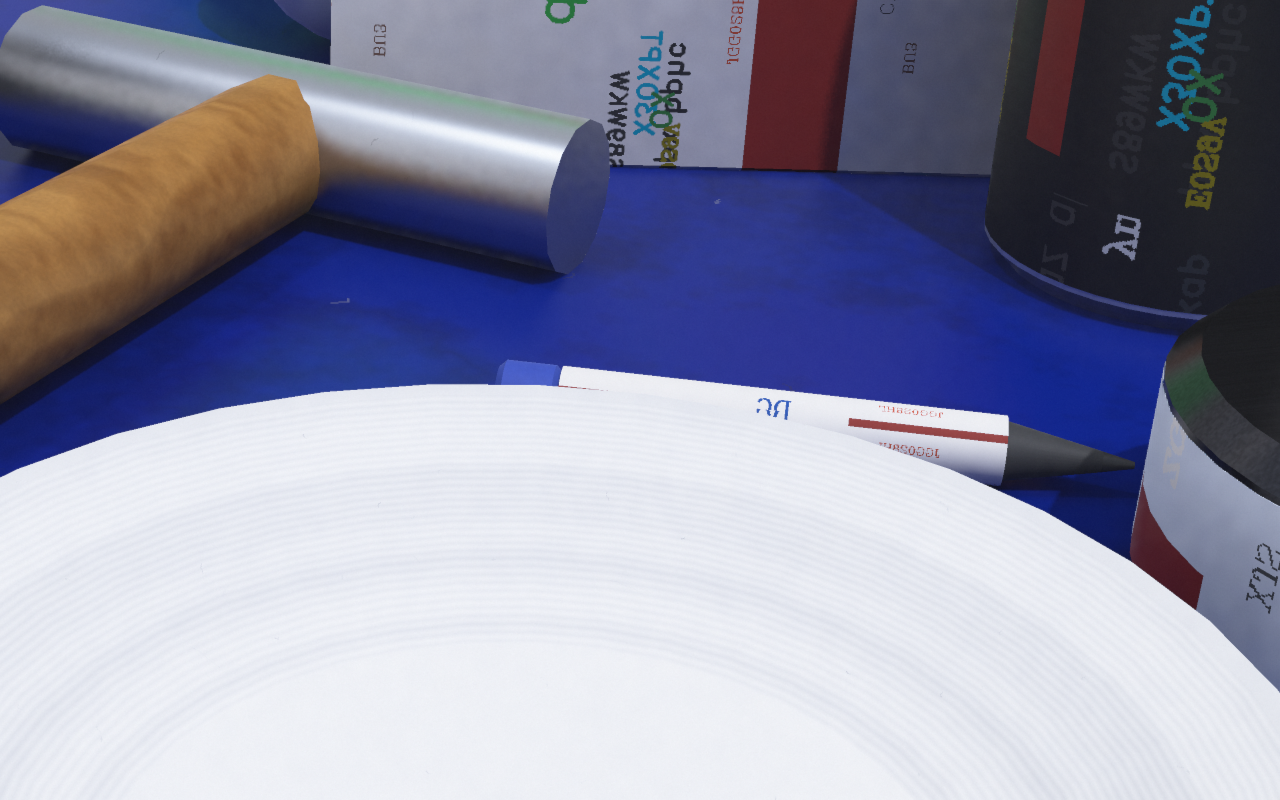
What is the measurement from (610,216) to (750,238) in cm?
2.6

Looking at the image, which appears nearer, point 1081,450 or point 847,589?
point 847,589

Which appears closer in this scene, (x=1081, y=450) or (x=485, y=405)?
(x=485, y=405)

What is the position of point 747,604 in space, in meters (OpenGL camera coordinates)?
(0.013, -0.025, -0.276)

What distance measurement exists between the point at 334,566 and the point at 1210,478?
4.23 inches

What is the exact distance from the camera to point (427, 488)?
0.285 metres

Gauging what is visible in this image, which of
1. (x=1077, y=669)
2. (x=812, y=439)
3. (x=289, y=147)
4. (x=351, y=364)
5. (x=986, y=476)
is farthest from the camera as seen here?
(x=289, y=147)

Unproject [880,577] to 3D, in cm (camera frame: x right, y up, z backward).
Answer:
(2.9, -2.2, -27.5)

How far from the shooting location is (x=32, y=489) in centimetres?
26.4

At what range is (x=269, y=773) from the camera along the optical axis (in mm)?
247

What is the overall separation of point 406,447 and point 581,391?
0.082 feet

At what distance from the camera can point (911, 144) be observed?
0.439 meters

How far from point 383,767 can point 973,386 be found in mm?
143

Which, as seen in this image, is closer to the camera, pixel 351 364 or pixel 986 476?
pixel 986 476

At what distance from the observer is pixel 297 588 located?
0.891ft

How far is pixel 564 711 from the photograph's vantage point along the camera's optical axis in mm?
261

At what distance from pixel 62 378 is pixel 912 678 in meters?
0.144

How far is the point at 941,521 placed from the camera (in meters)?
0.278

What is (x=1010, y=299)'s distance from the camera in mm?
391

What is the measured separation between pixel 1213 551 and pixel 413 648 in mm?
98

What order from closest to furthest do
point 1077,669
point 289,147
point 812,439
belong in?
point 1077,669, point 812,439, point 289,147

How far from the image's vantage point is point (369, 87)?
386mm

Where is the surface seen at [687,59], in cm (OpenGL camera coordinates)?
(0.9, 6.4, -42.6)
